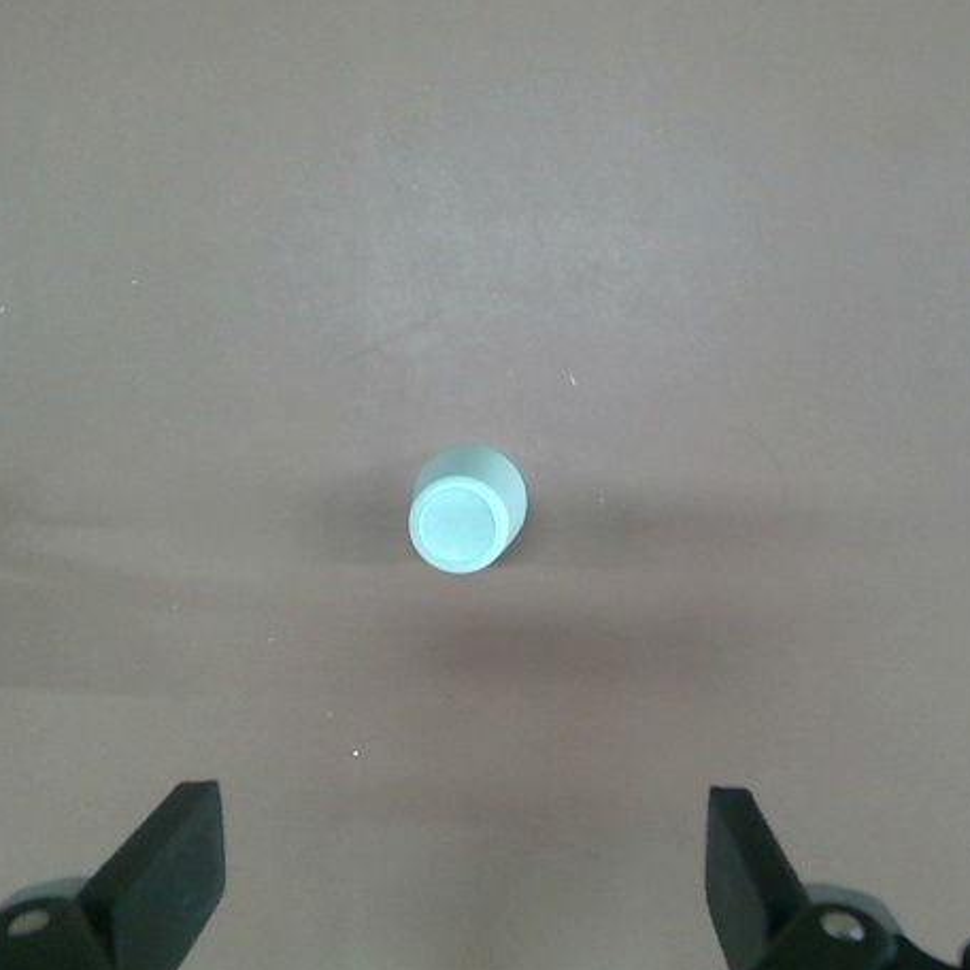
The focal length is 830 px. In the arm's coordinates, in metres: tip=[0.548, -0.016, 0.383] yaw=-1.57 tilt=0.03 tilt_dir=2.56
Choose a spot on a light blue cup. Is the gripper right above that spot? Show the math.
Light blue cup: pixel (469, 509)
Spot straight below the gripper: (515, 525)
Offset right in the image ≈ -0.024 m
Offset up in the image ≈ 0.016 m
Image right, in the arm's axes = (cos(yaw), sin(yaw)) = (cos(-1.57), sin(-1.57)) = (0.001, -1.000)
Image up, in the arm's axes = (-sin(yaw), cos(yaw)) = (1.000, 0.001)
Move = offset right × image right + offset up × image up = -0.024 × (0.001, -1.000) + 0.016 × (1.000, 0.001) = (0.016, 0.024) m
New position = tip + move = (0.548, -0.016) + (0.016, 0.024) = (0.564, 0.008) m
Length of the move = √(0.016² + 0.024²) = 0.029 m
Lined up (within 0.02 m)? 0.029 ≥ 0.02, so no
